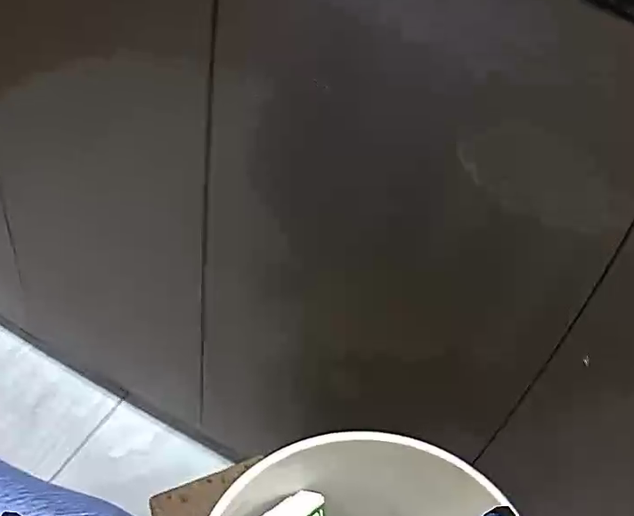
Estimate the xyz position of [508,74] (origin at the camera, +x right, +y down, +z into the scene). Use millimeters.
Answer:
(124, -122, 326)

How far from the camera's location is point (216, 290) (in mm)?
563

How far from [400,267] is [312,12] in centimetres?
21.2

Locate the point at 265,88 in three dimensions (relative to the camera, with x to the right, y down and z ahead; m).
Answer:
(-0.037, -0.133, 0.411)

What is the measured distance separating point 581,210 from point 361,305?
216 mm

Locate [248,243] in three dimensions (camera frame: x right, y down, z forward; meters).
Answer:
(-0.063, -0.014, 0.508)

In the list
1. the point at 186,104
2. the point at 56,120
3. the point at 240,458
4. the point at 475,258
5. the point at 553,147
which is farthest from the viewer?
the point at 240,458

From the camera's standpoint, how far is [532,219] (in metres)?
0.371

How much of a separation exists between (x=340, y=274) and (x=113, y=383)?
503 mm

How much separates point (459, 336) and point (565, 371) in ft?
0.322

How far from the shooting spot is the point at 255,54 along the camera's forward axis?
39.8 centimetres

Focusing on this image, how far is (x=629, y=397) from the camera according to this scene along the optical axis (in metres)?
0.398

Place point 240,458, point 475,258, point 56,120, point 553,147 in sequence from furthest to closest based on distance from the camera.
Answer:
point 240,458, point 56,120, point 475,258, point 553,147

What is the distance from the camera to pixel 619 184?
12.82 inches

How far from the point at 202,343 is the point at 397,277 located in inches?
11.20

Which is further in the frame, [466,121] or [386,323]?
[386,323]

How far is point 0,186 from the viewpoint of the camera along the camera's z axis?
25.27 inches

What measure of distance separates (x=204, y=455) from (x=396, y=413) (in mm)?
374

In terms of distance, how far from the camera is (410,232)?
425mm

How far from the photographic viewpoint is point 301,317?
53.0 cm

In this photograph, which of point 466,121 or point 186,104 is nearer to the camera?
point 466,121

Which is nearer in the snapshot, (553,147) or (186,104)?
(553,147)

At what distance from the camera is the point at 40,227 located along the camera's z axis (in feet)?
2.141
